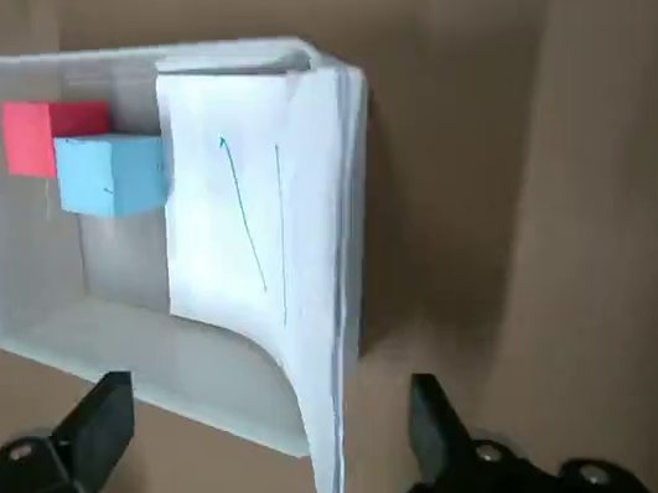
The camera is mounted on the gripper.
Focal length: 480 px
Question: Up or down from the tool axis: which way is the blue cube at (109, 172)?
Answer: up

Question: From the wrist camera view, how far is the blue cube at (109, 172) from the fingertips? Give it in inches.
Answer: about 10.5 inches

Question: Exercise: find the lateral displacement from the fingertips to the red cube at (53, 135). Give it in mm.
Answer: 194 millimeters to the left

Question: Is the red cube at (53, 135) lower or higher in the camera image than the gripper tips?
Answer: higher

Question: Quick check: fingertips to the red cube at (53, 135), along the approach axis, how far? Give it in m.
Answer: about 0.240 meters

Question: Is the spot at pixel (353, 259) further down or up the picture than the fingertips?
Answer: up

